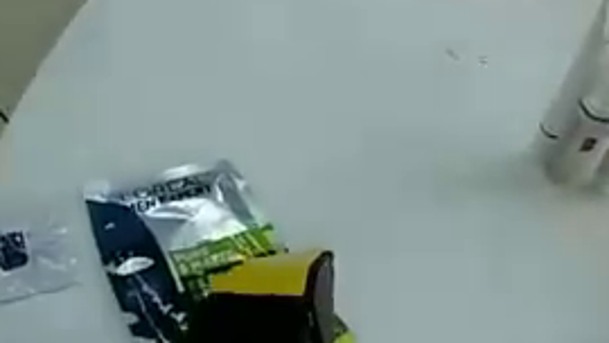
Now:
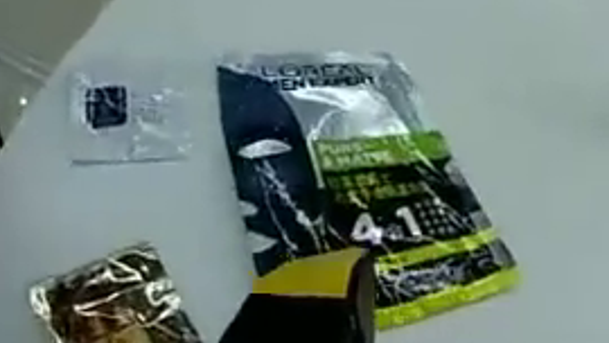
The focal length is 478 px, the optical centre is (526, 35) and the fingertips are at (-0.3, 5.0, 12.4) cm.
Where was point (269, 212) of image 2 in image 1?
[146, 318]
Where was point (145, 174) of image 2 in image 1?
[51, 302]
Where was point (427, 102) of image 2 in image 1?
[262, 198]
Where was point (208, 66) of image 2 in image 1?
[80, 200]
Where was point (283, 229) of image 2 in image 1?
[158, 330]
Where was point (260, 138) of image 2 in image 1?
[129, 257]
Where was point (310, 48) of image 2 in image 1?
[158, 166]
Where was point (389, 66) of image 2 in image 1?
[224, 171]
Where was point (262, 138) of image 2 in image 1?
[130, 257]
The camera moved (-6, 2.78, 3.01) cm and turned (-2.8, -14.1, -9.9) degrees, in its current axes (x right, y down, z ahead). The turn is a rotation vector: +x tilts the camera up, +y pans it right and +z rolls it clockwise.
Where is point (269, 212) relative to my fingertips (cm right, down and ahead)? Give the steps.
In image 1: (146, 318)
Lens distortion: too large to triangulate
Estimated depth: about 16.7 cm
Right of the camera: about -10.7 cm
Down from the camera: about 7.3 cm
From the fingertips = (right, down, depth) - fingertips = (-10.7, 7.3, 16.7) - (-0.3, 5.0, 12.4) = (-10.4, 2.3, 4.3) cm
Would closing now pinch that exact spot? no
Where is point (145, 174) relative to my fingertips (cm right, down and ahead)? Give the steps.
In image 1: (51, 302)
Lens distortion: too large to triangulate
Estimated depth: about 14.4 cm
Right of the camera: about -15.7 cm
Down from the camera: about 5.7 cm
From the fingertips = (right, down, depth) - fingertips = (-15.7, 5.7, 14.4) - (-0.3, 5.0, 12.4) = (-15.4, 0.7, 2.0) cm
Would closing now pinch that exact spot? no
